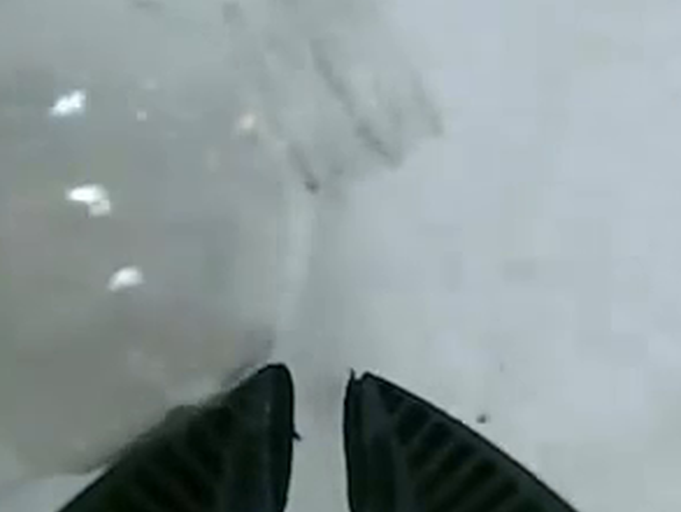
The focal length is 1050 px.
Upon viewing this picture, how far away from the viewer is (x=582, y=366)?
0.459ft

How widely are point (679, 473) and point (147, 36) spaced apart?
0.092 meters

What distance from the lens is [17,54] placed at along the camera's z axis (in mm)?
132

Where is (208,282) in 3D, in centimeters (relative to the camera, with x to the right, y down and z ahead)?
(-1.7, 0.4, 14.0)

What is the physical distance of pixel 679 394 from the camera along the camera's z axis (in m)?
0.140

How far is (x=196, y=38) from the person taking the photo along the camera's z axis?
0.425ft

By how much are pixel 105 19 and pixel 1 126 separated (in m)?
0.019

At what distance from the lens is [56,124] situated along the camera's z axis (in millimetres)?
134

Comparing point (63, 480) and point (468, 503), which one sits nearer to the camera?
point (468, 503)

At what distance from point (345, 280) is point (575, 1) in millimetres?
46

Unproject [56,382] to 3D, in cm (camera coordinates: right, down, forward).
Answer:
(-3.8, 1.7, 14.2)

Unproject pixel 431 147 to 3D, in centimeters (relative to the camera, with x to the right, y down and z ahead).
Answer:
(1.1, -1.4, 13.1)

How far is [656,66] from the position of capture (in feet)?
0.409

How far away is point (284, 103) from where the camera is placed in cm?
13.2

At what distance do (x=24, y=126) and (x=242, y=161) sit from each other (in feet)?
0.089

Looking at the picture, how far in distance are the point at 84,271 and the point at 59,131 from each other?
1.8 centimetres

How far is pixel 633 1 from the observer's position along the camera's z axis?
123 mm

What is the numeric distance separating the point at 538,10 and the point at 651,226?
31 mm

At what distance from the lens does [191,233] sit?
0.138 m
